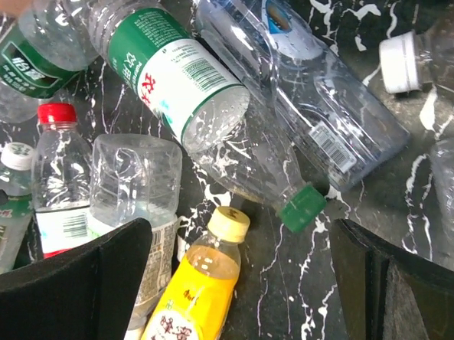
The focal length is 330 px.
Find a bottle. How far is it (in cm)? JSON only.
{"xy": [181, 336], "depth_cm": 25.5}
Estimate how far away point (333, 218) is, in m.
0.25
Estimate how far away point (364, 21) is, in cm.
22.0
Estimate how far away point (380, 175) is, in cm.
22.9
